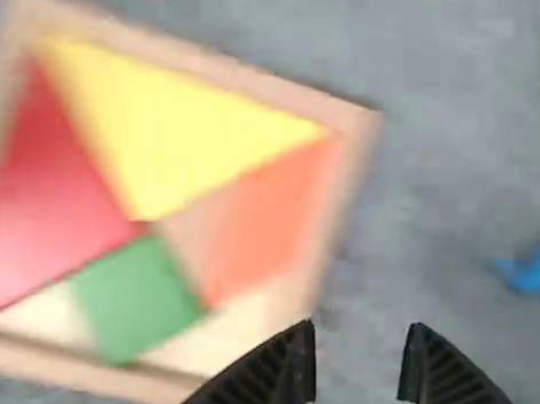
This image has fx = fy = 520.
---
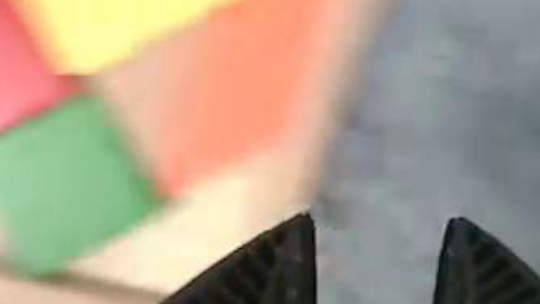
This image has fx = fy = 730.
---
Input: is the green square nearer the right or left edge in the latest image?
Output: Left.
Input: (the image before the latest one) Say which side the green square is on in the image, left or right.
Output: Left.
